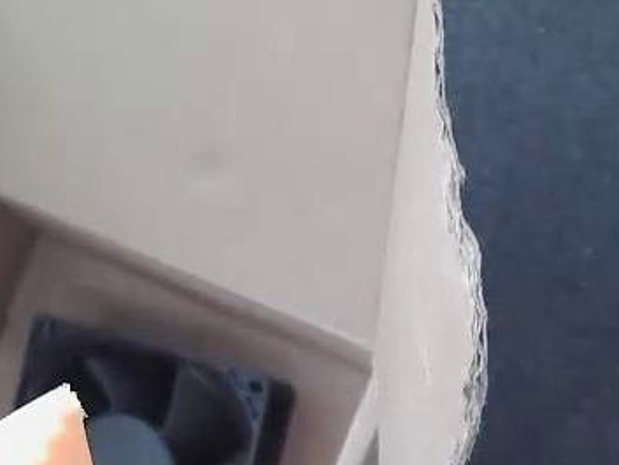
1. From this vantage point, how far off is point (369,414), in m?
0.235 meters
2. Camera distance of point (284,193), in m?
0.228 meters
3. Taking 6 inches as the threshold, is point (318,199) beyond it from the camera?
yep
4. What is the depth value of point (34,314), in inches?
14.4 inches
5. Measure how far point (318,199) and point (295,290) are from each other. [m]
0.033 meters
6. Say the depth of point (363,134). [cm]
20.6 centimeters
